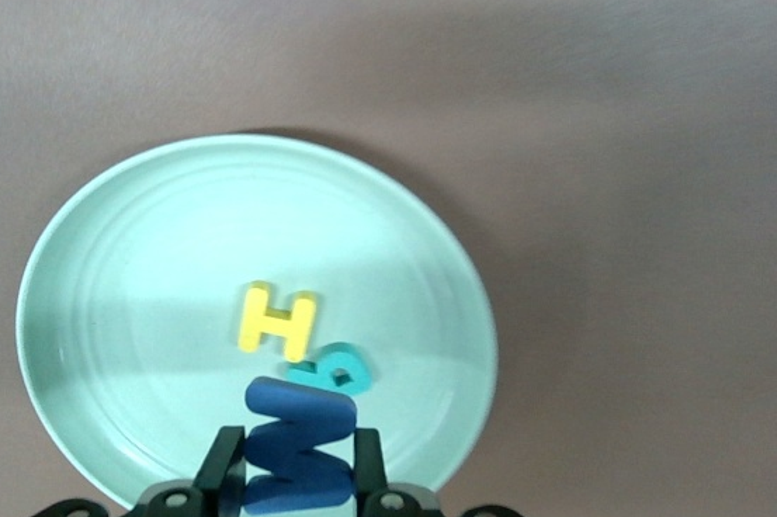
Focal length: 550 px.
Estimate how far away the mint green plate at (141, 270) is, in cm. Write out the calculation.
True size ≈ 19.1 cm
Opposite edges: (17, 328), (488, 304)
Size in the image = √((488 − 17)² + (328 − 304)²) = 472 px
Depth = focal length × true size ÷ size in the image = 550 × 19.1 ÷ 472 = 22.3 cm
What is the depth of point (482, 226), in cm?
22.9
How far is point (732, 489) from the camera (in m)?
0.28
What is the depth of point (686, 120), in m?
0.21
